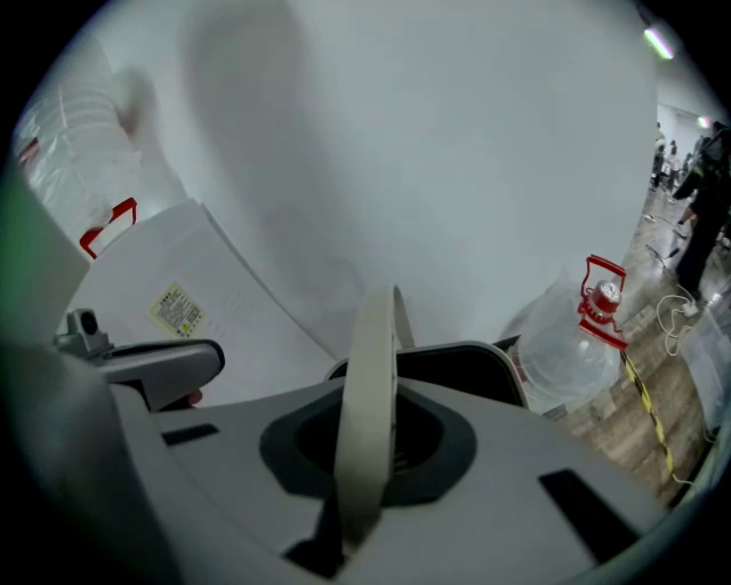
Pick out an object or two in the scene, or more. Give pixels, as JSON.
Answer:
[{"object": "strap", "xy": [369, 400]}]

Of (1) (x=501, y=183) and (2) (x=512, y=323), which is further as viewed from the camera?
(2) (x=512, y=323)

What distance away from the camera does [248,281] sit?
1.003 ft

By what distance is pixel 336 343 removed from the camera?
1.685 feet

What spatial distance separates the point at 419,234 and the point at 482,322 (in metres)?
0.38

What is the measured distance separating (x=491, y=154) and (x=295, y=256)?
1.231ft

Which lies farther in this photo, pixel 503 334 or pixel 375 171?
pixel 503 334

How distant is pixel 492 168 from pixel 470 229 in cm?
11.0

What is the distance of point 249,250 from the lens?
0.29 m

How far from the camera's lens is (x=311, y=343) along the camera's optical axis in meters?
0.47

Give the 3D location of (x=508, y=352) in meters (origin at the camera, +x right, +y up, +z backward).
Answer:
(0.491, -0.211, -0.490)

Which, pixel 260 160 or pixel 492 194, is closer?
pixel 260 160

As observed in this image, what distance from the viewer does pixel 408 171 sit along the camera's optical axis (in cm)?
21.7

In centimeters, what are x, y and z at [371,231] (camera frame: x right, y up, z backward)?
(0.5, 10.3, -28.2)

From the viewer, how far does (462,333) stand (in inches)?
20.13

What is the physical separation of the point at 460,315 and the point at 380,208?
366 mm

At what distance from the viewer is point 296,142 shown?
18.3 cm

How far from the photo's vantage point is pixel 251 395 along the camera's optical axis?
26.1 cm
